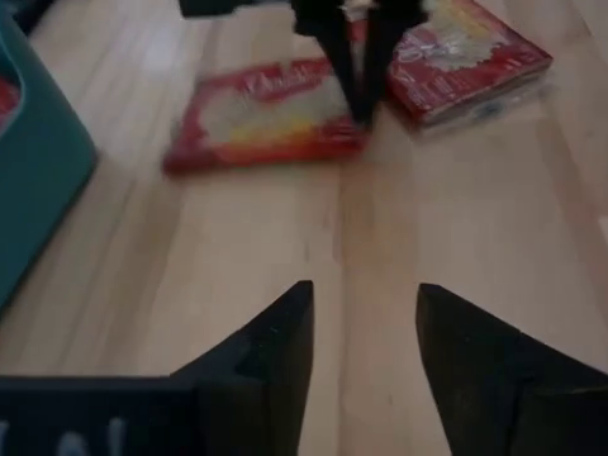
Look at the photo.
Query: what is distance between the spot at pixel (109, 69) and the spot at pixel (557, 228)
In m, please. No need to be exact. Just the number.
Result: 0.43
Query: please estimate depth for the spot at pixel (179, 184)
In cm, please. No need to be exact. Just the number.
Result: 31
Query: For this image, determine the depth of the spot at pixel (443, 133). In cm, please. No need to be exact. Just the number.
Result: 27
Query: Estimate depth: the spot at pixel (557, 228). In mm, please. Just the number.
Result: 215
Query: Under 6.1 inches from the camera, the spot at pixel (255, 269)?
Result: no
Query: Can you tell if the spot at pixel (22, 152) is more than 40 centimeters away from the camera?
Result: no
